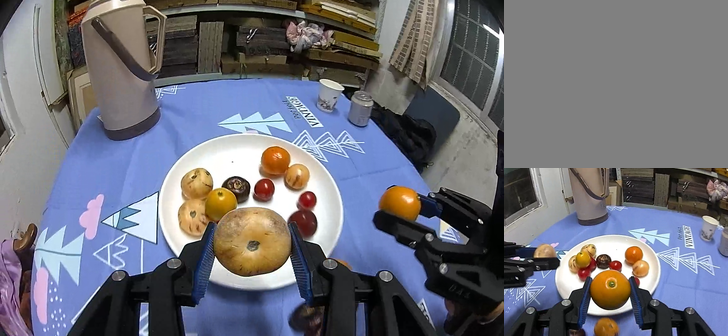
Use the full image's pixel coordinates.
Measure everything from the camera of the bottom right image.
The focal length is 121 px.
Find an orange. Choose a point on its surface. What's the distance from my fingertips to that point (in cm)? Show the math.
Where the fingertips would meet: pixel (610, 283), depth ≈ 12.9 cm
Orange: pixel (610, 289), depth ≈ 9.6 cm
Ahead = object depth - fingertip depth = 9.6 - 12.9 = -3.3 cm
Right of the fingertips ≈ 0.0 cm
Down from the fingertips ≈ -0.4 cm
Total distance = √(ahead² + right² + down²) = √((-3.3)² + 0.0² + (-0.4)²) = 3.3 cm
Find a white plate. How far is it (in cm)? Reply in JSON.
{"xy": [613, 242], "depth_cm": 38.4}
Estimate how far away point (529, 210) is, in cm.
117.9
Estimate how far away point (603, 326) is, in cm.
17.1
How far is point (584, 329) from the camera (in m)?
0.20
